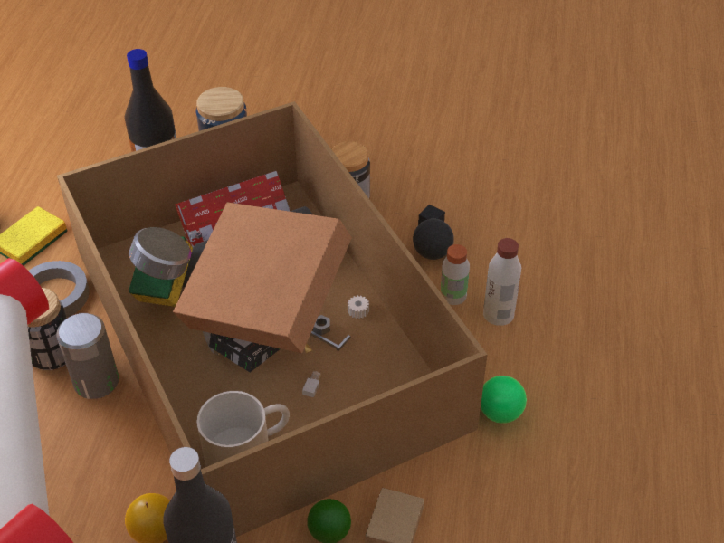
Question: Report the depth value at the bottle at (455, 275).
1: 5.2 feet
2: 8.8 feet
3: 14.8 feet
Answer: 1

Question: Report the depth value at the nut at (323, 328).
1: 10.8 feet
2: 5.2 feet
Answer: 2

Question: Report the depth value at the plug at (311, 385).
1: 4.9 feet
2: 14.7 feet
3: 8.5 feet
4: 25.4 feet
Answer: 1

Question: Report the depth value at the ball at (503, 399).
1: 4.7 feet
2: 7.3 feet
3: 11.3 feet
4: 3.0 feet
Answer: 1

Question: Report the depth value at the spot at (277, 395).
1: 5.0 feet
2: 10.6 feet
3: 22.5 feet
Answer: 1

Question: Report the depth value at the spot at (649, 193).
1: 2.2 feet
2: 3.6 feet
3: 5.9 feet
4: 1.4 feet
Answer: 3

